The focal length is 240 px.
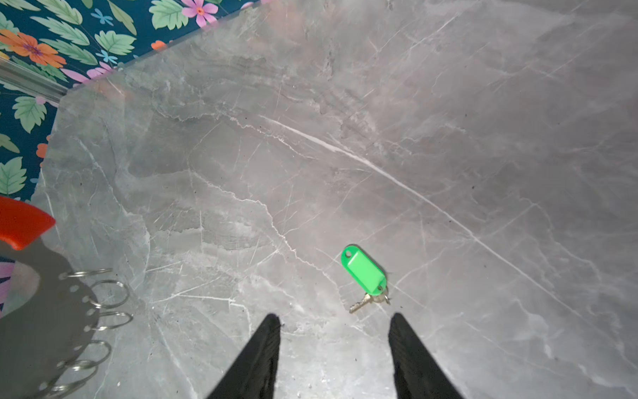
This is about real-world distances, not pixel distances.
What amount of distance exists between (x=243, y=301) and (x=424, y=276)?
0.188m

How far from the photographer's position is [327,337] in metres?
0.221

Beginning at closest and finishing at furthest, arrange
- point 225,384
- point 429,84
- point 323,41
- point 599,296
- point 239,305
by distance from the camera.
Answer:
point 225,384
point 599,296
point 429,84
point 239,305
point 323,41

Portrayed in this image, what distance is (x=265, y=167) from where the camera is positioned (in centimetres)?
28.7

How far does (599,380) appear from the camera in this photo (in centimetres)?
14.5

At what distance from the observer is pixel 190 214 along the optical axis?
1.066 ft

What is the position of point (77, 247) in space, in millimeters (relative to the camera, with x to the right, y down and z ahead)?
(-395, 72, 417)

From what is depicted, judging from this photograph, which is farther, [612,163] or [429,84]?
[429,84]

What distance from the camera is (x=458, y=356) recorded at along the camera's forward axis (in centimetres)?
17.8

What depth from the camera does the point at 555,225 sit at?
166mm

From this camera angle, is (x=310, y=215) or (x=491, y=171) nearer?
(x=491, y=171)

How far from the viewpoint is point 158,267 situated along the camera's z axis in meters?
0.330

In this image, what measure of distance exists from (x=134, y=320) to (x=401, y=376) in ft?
1.229

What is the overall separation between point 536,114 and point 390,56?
0.143 metres

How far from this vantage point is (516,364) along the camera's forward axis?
0.163 meters

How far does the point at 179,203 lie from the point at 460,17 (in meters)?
0.392

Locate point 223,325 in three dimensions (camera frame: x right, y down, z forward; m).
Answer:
(-0.103, 0.128, 0.270)

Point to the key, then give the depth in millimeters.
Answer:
(364, 273), 215 millimeters
